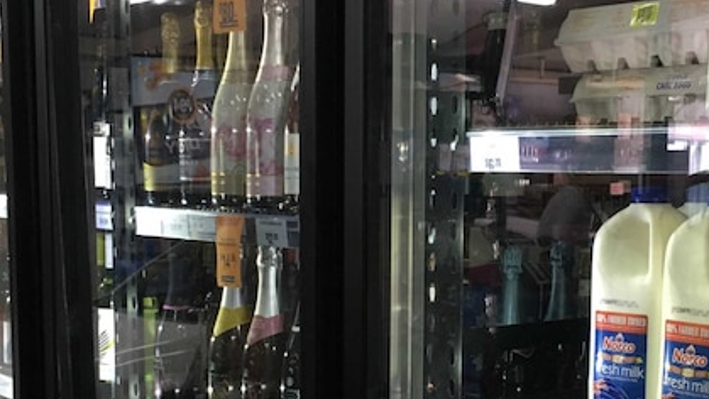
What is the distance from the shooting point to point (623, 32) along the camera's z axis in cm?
133

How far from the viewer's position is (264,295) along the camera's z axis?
6.12 feet

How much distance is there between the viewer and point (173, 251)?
207 cm

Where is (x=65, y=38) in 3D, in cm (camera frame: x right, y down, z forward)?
(-48, -27, 173)

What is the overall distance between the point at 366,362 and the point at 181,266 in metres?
0.95

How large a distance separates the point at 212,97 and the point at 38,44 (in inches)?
16.8

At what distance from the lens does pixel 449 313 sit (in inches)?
49.0

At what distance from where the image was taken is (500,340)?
1537 mm

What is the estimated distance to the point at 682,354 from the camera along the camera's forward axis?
115 cm

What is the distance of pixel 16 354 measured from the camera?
68.9 inches

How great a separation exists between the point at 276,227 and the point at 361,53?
32cm

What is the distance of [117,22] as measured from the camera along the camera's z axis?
186cm

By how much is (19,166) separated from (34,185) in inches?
1.6

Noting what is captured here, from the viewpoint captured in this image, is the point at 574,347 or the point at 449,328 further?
the point at 574,347

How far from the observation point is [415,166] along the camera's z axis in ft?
3.98

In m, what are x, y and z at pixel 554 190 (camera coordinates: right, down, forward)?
(0.32, -0.02, 1.62)

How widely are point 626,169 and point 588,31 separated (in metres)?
0.35

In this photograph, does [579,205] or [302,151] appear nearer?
[302,151]

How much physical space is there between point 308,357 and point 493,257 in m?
0.47

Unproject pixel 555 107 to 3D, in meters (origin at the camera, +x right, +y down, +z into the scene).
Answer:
(0.31, -0.14, 1.54)

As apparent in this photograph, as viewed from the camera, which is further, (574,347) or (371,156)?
(574,347)

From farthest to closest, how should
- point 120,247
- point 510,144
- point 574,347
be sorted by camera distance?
1. point 120,247
2. point 574,347
3. point 510,144

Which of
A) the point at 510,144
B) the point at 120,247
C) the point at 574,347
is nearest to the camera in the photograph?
the point at 510,144
